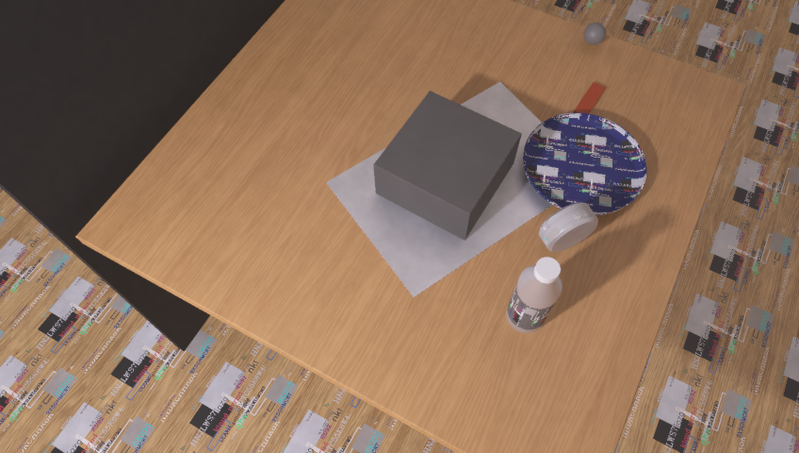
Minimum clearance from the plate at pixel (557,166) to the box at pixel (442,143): 0.013 meters
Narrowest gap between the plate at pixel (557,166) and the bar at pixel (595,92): 0.012 meters
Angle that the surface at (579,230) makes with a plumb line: 0°
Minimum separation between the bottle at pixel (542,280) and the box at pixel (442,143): 0.118 meters
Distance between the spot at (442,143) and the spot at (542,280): 0.290 meters
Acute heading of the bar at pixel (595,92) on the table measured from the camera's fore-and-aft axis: 35°
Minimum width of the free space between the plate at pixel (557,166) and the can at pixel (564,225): 0.007 meters
